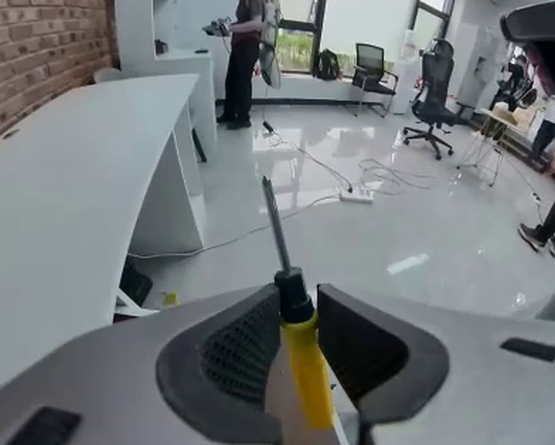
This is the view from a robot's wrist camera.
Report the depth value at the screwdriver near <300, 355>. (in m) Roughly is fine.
0.11 metres.

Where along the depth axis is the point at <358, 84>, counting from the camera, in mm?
2509 millimetres.

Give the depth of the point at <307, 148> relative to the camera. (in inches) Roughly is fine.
73 inches.

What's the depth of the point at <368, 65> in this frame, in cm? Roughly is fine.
241 centimetres.

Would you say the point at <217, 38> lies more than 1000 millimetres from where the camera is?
Yes.

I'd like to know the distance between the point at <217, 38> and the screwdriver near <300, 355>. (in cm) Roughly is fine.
282 centimetres.

